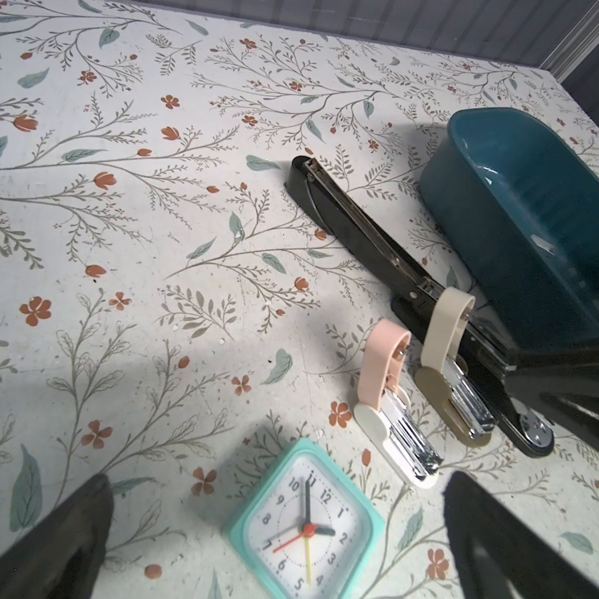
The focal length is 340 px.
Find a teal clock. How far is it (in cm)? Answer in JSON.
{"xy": [305, 531], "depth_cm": 16.7}
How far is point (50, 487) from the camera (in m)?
0.166
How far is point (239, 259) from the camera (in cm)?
25.6
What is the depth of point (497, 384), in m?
0.254
